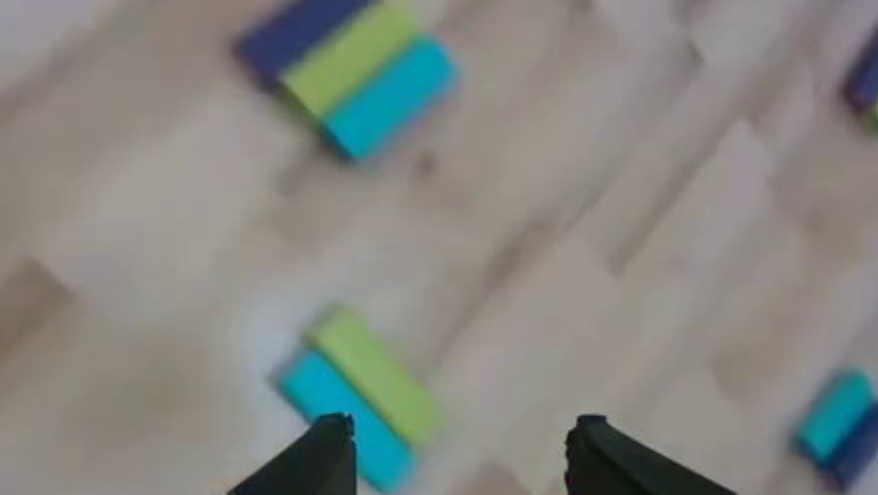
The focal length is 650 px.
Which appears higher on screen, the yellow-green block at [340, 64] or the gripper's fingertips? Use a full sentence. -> The yellow-green block at [340, 64] is higher in the image.
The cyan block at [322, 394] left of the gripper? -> yes
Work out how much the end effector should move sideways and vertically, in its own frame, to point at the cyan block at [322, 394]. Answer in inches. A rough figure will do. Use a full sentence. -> Aligning the claw with the cyan block at [322, 394] in the end effector's frame takes 2 in to the left and 3 in down.
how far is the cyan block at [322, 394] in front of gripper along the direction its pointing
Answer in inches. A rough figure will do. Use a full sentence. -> To be level with the cyan block at [322, 394], the gripper must still advance 7 in.
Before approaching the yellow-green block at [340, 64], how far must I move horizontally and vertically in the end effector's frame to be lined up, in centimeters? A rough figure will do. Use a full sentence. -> In the gripper's own frame, pointing the fingers straight at the yellow-green block at [340, 64] calls for a shift of 4 cm to the left and 7 cm up.
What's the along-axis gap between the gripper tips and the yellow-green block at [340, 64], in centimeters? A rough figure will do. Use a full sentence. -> The approach-axis offset between the TCP and the yellow-green block at [340, 64] is 23 cm.
